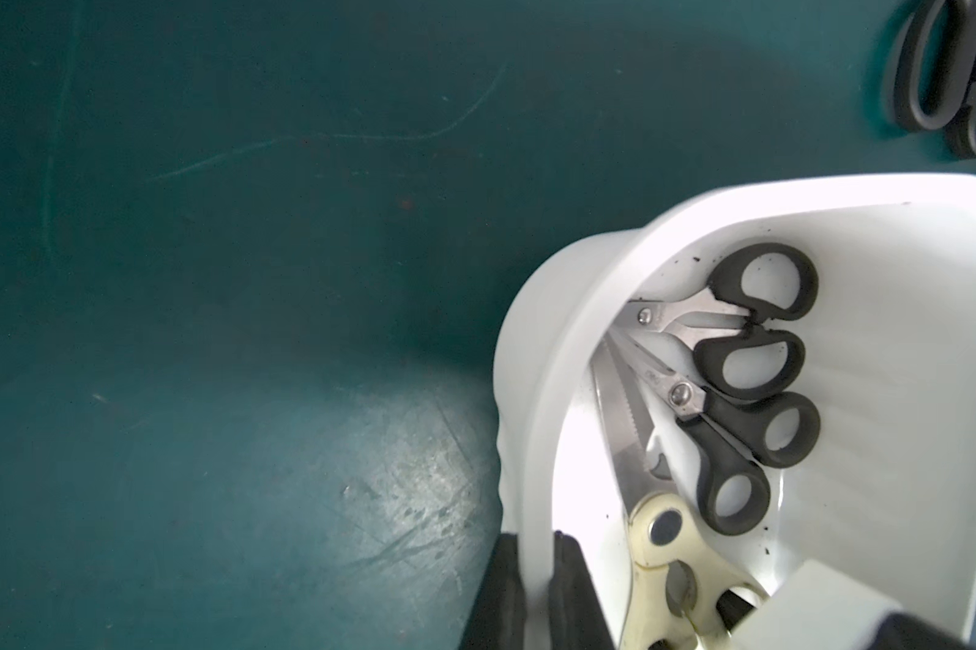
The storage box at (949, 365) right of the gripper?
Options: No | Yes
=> Yes
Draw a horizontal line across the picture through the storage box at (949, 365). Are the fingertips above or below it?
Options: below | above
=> below
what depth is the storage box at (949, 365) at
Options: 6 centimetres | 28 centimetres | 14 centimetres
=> 14 centimetres
